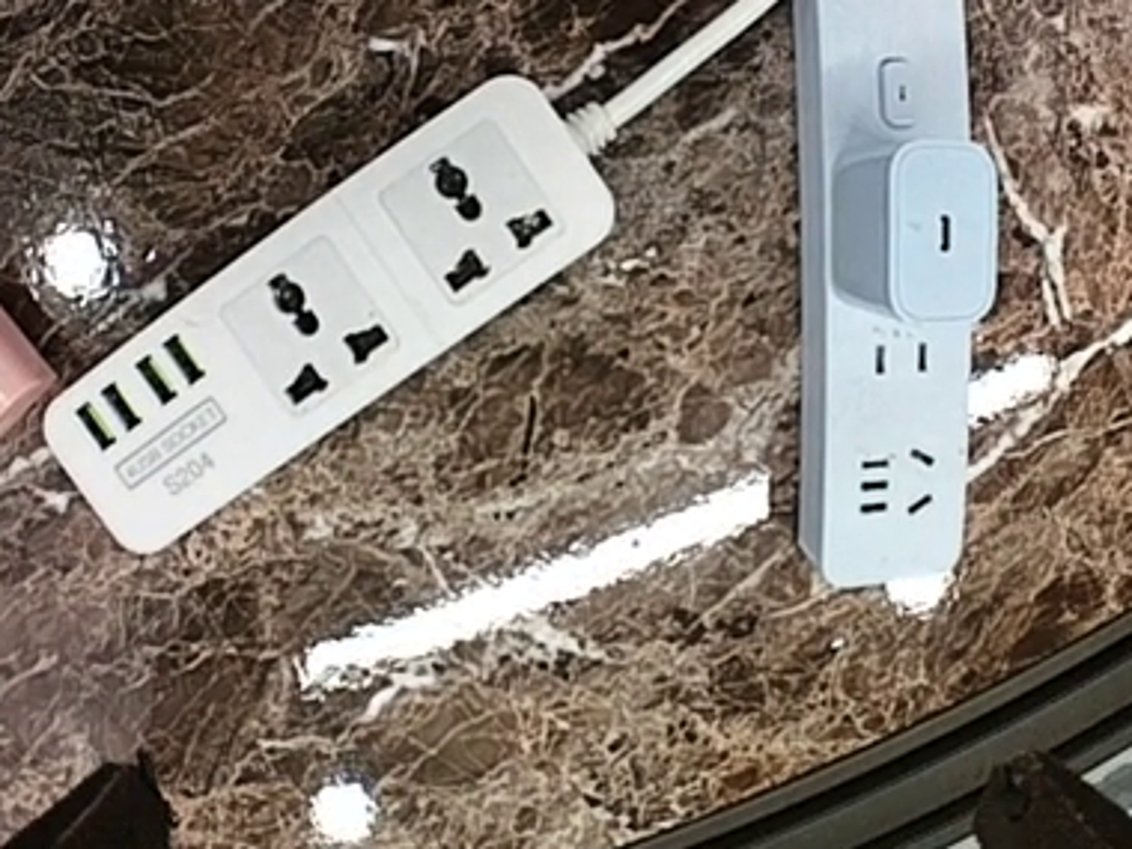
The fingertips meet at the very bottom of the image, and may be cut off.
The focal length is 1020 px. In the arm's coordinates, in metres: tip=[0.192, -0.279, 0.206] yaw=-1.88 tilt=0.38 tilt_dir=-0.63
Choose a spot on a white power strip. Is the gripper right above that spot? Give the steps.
White power strip: at (454, 224)
Going straight down, the gripper lands at: (500, 442)
Offset right in the image ≈ -0.011 m
Offset up in the image ≈ 0.061 m
Image right, in the arm's axes = (cos(yaw), sin(yaw)) = (cos(-1.88), sin(-1.88)) = (-0.304, -0.953)
Image up, in the arm's axes = (-sin(yaw), cos(yaw)) = (0.953, -0.304)
Move = offset right × image right + offset up × image up = -0.011 × (-0.304, -0.953) + 0.061 × (0.953, -0.304) = (0.061, -0.008) m
New position = tip + move = (0.192, -0.279) + (0.061, -0.008) = (0.253, -0.287) m
Length of the move = √(0.061² + (-0.008)²) = 0.062 m
Lined up (within 0.02 m)? 0.062 ≥ 0.02, so no
